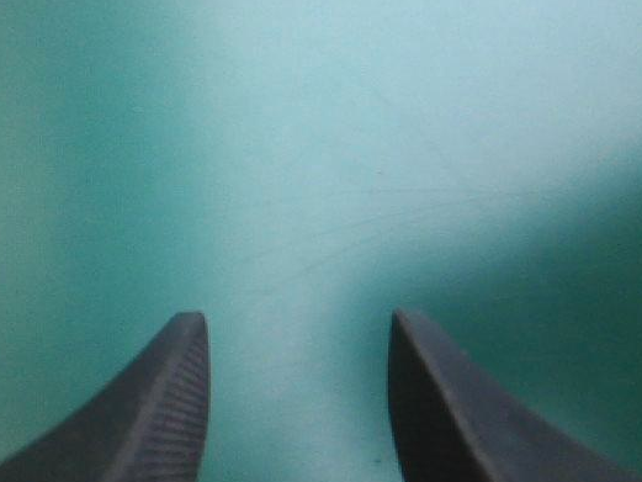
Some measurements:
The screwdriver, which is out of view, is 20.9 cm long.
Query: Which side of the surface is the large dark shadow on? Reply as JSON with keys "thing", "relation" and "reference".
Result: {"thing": "large dark shadow", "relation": "on the right side of", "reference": "surface"}
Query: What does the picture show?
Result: Two dark gripper fingers reach in from the bottom edge over a plain, smooth teal-green surface with faint marks and a shadow.
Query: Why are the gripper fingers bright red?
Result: They aren't red; they're dark grey.
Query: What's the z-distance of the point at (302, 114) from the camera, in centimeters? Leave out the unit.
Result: 35.1
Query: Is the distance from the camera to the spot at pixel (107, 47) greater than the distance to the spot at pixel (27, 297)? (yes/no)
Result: yes
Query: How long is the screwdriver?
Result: The screwdriver is 20.9 cm long.
